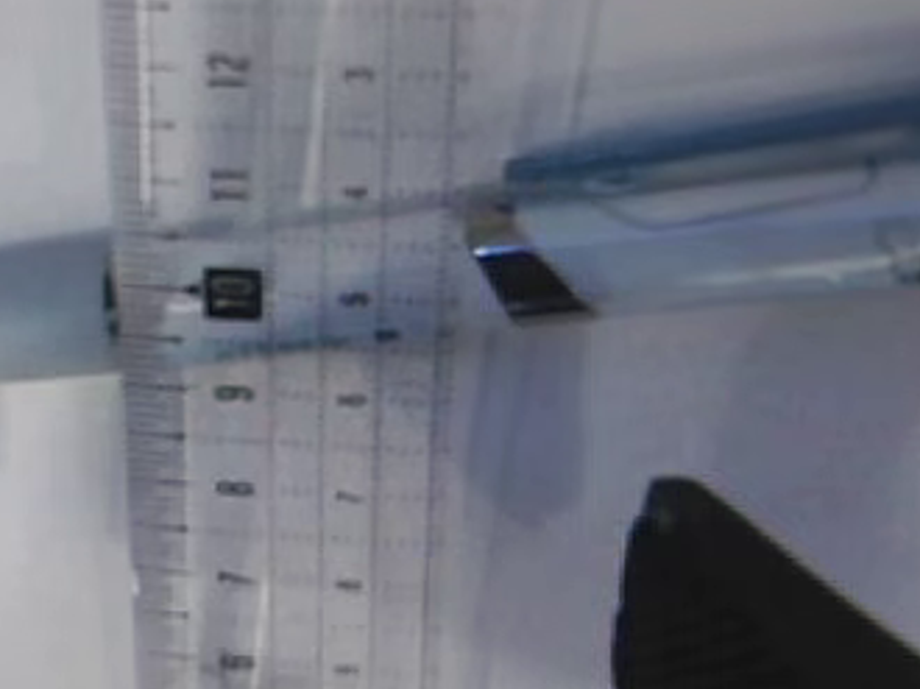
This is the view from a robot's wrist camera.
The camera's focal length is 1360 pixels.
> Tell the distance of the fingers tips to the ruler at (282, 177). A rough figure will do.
The distance from the fingertips to the ruler at (282, 177) is 3 cm.
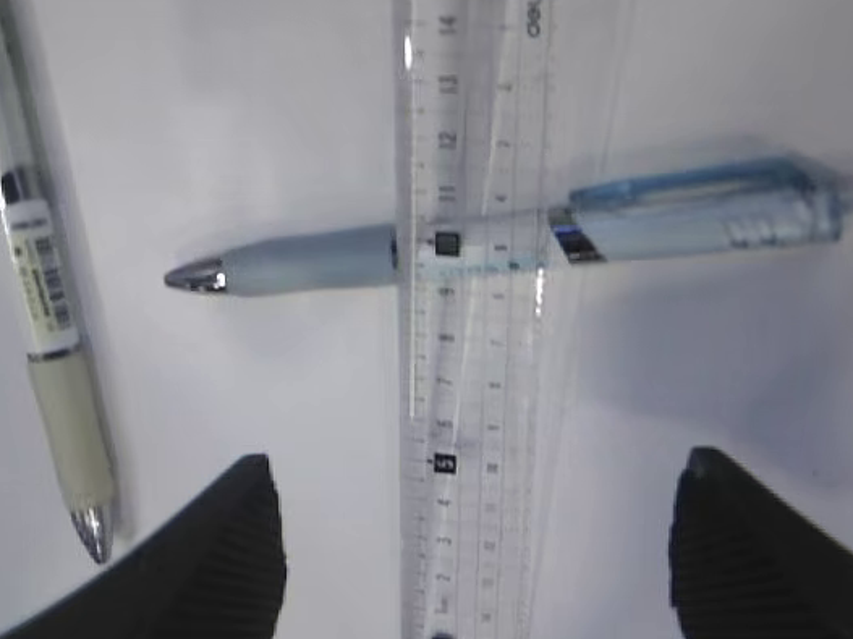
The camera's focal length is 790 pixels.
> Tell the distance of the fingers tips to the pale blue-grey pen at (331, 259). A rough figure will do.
The distance from the fingertips to the pale blue-grey pen at (331, 259) is 7 cm.
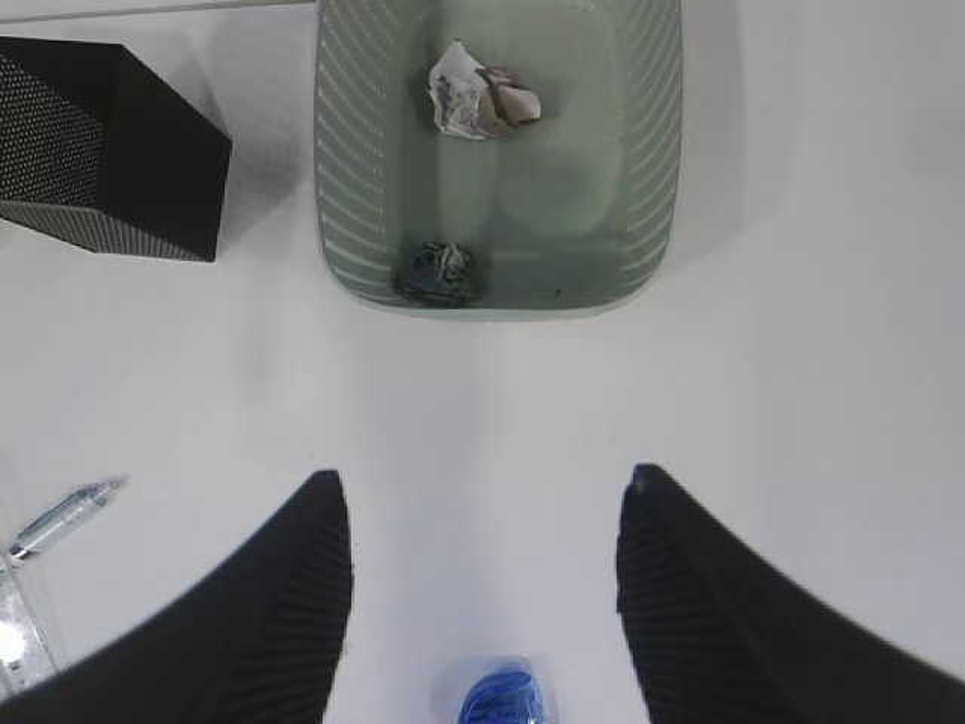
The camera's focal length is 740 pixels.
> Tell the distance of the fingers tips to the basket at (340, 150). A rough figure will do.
The distance from the fingertips to the basket is 26 cm.
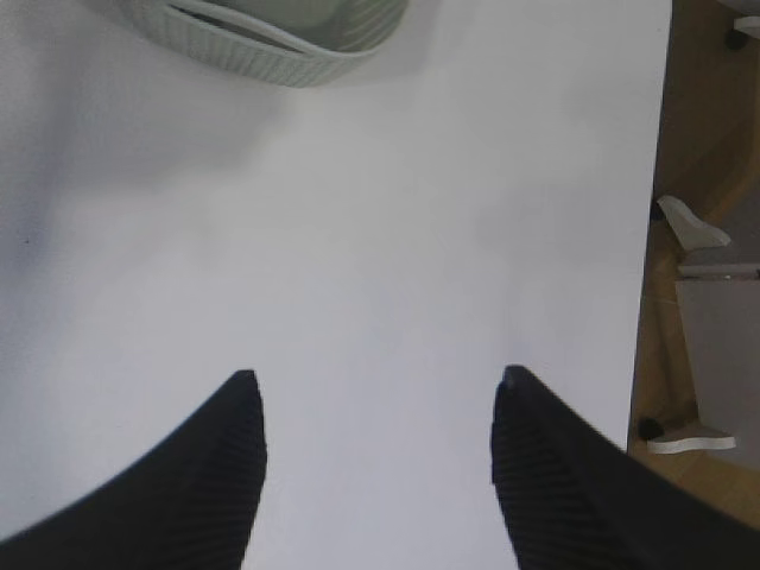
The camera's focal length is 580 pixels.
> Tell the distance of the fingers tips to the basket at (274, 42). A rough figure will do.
The distance from the fingertips to the basket at (274, 42) is 21 cm.
